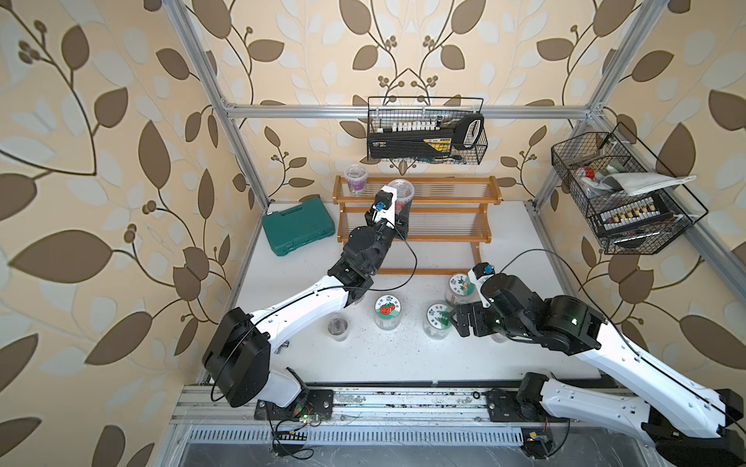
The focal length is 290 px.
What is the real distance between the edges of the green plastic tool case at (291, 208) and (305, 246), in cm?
18.9
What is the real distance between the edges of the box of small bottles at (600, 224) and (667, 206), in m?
0.13
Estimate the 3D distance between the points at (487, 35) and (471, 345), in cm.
88.1
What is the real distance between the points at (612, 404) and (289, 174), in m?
1.15
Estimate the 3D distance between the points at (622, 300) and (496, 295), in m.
0.61
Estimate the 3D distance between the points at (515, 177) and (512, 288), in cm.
82.3
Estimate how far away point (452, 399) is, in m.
0.77
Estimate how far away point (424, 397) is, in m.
0.77
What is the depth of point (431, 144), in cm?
84.3
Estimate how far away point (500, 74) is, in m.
0.86
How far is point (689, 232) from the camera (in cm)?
61.9
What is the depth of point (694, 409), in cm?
39.1
